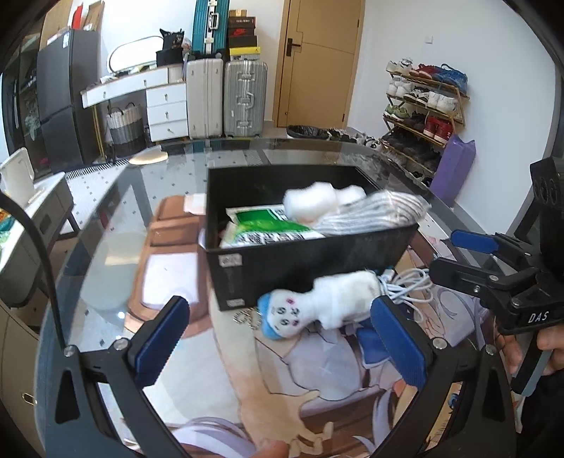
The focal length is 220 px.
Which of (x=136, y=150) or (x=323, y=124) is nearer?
(x=136, y=150)

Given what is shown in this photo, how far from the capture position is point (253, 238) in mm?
148

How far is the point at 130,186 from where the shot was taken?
31.5cm

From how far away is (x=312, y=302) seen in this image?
0.459 ft

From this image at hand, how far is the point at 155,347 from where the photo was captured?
0.224 ft

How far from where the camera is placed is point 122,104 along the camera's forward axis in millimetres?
1379

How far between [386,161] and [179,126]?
1653 millimetres

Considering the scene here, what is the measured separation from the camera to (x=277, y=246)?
13.3 cm

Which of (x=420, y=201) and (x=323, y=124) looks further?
(x=323, y=124)

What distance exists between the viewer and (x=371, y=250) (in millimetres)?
164

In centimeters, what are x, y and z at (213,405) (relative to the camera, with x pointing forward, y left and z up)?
(11.0, 4.7, -11.8)

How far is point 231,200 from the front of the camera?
23.0 centimetres

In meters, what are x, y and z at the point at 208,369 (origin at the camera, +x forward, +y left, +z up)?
(0.131, 0.054, -0.099)

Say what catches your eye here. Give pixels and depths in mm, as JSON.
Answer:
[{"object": "plush doll", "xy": [317, 302], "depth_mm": 138}, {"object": "black box", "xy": [309, 260], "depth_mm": 151}]

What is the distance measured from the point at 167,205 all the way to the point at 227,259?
0.658ft

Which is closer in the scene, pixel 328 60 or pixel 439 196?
pixel 439 196

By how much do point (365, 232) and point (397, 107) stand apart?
6.067 feet

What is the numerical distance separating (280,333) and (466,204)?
168.6 centimetres
